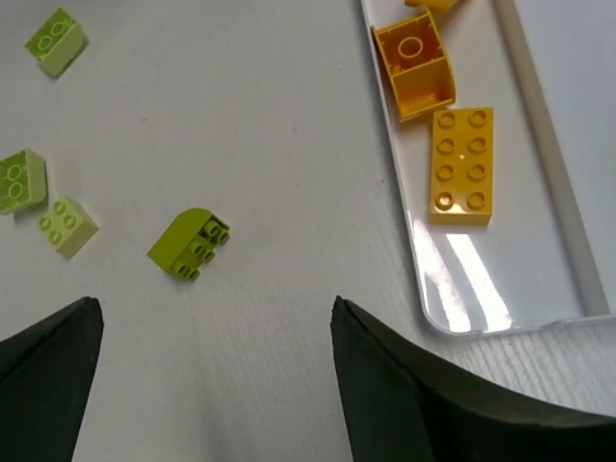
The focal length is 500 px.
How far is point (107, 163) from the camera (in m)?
0.389
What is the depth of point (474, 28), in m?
0.311
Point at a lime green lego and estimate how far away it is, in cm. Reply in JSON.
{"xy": [187, 245], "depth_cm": 31.1}
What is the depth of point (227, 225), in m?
0.340
